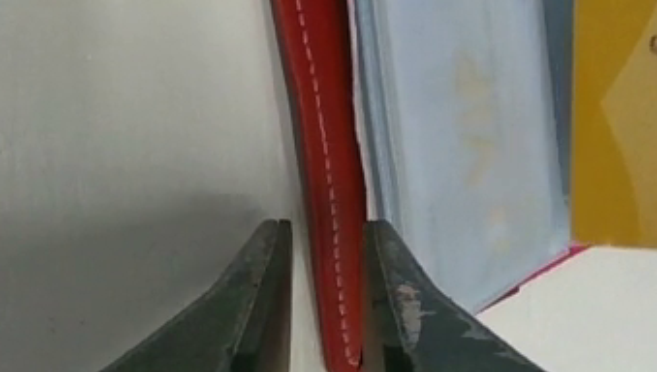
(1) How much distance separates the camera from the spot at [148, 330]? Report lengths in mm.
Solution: 139 mm
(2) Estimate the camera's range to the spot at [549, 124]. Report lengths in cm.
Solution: 19.2 cm
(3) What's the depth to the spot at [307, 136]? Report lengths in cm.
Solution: 15.6 cm
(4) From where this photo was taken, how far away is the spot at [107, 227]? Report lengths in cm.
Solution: 13.2 cm
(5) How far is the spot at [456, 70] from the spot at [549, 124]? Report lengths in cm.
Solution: 3.6 cm
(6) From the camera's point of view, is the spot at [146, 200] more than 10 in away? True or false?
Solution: False
